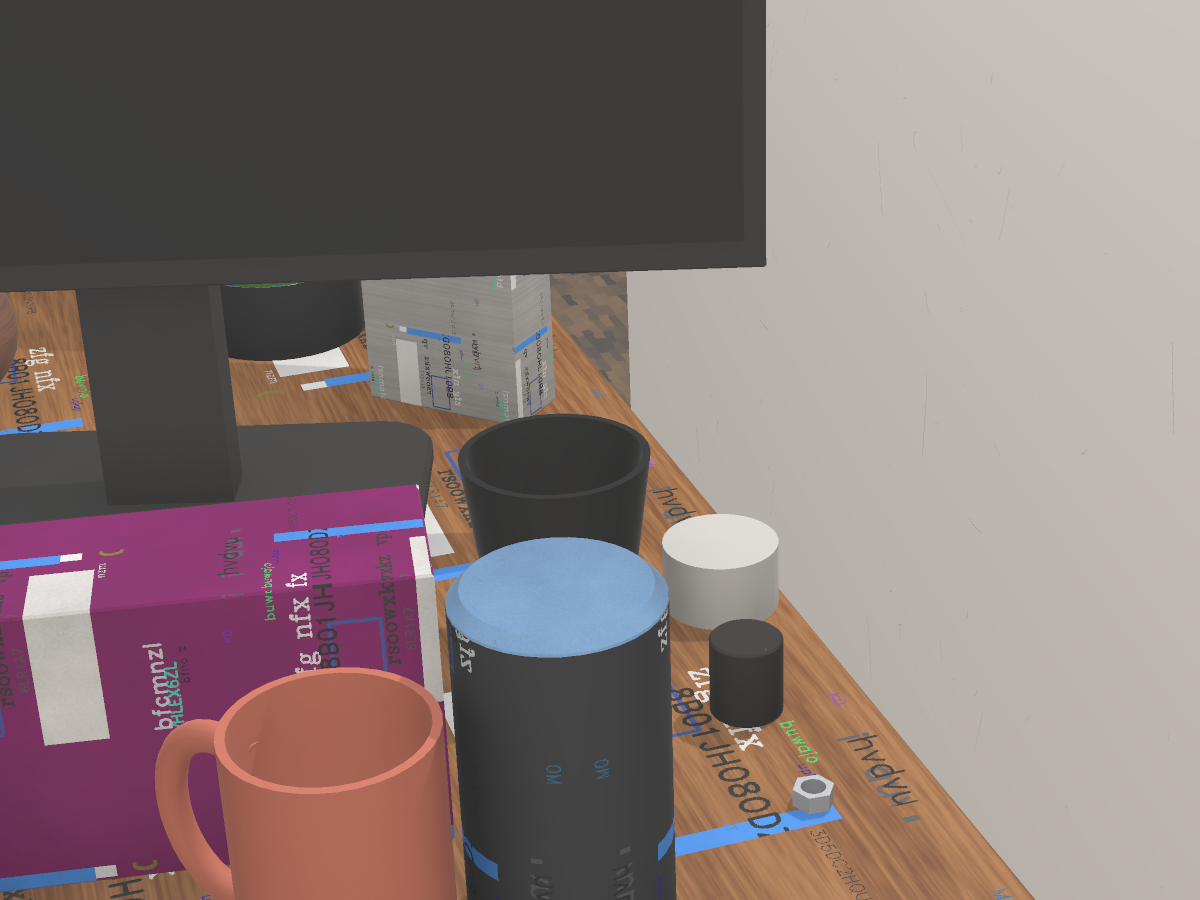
The 3D distance between the can at (563, 723) and the nut at (813, 794) comes to 0.147 metres.
From where the picture was taken, the nut at (813, 794) is about 0.734 metres away.
Looking through the camera, the can at (563, 723) is about 0.619 metres away.
The range from the camera to the mug at (321, 826) is 0.594 metres.
With the surface at (35, 553) set to zero depth, the cap at (720, 570) sits at 0.128 metres.
The distance from the mug at (321, 826) to the surface at (853, 45) is 0.708 metres.
Depth-wise, the surface at (213, 420) exceeds the surface at (858, 722) by 0.137 metres.
Of the surface at (1158, 336) and the surface at (853, 45), the lower depth value goes to the surface at (1158, 336).
